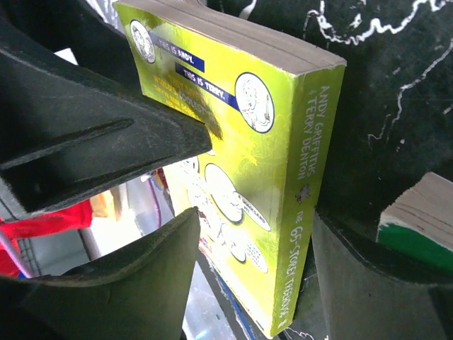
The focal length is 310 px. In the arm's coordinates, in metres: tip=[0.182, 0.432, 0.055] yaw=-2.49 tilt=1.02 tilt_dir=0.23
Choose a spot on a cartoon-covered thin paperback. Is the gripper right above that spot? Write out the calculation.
Cartoon-covered thin paperback: pixel (262, 128)
Spot straight below the gripper: (250, 206)
Error right in the image ≈ 0.015 m
Error up in the image ≈ 0.046 m
Image right, in the arm's axes = (cos(yaw), sin(yaw)) = (cos(-2.49), sin(-2.49)) = (-0.795, -0.606)
Image up, in the arm's axes = (-sin(yaw), cos(yaw)) = (0.606, -0.795)
Move = error right × image right + error up × image up = 0.015 × (-0.795, -0.606) + 0.046 × (0.606, -0.795) = (0.016, -0.046) m
New position = tip + move = (0.182, 0.432) + (0.016, -0.046) = (0.198, 0.386) m
Distance to move = √(0.016² + (-0.046)²) = 0.049 m
Lined up (within 0.02 m)? 0.049 ≥ 0.02, so no
